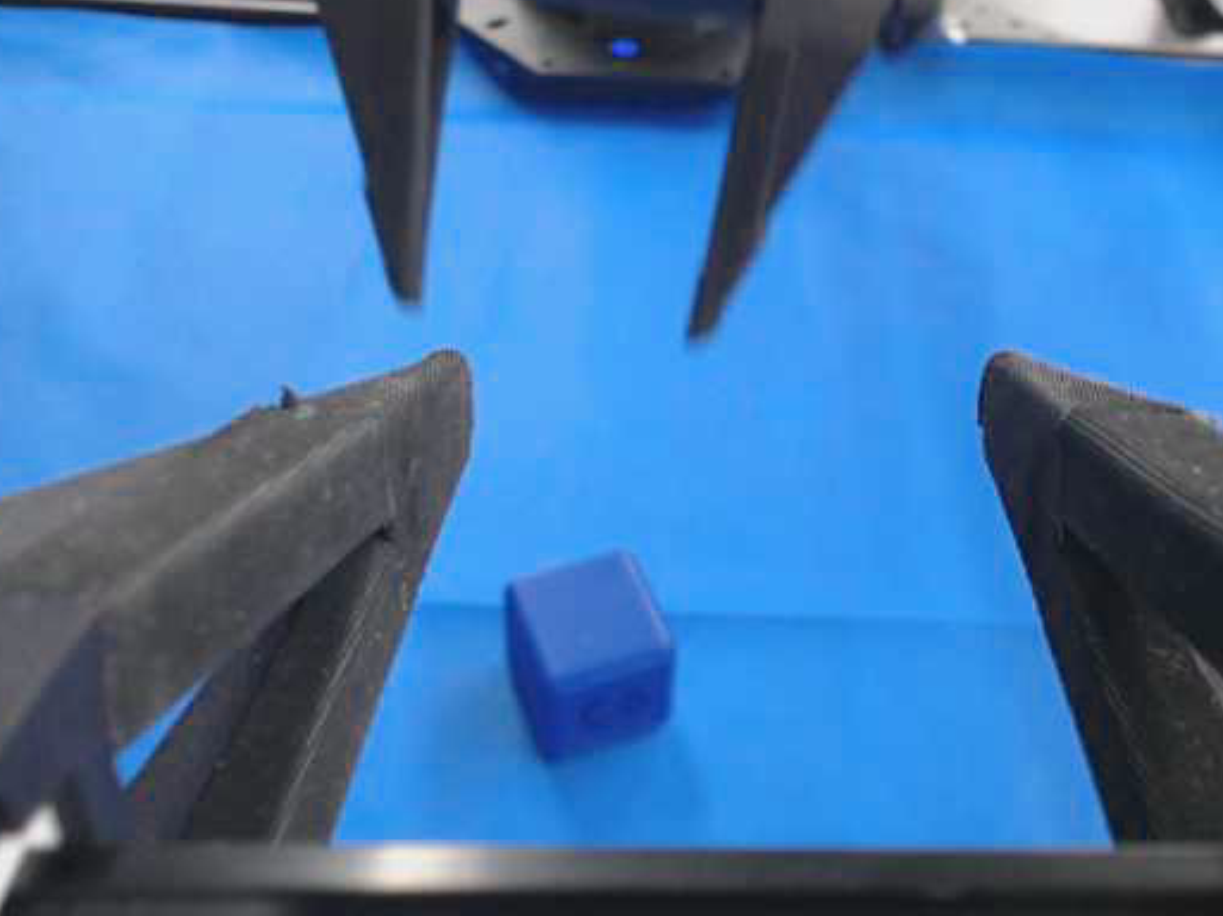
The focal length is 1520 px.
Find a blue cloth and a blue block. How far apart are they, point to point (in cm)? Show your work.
Blue cloth: pixel (1116, 218), depth ~ 65.7 cm
Blue block: pixel (587, 630), depth ~ 41.9 cm
Difference in the image plane ~ 24.9 cm
Depth difference = 65.7 - 41.9 = 23.8 cm
Straight-line distance = sqrt(difference in the image plane**2 + depth difference**2) = sqrt(24.9**2 + 23.8**2) = 34.4 cm
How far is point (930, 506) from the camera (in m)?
0.528
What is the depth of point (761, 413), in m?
0.555
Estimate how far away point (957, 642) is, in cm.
48.6
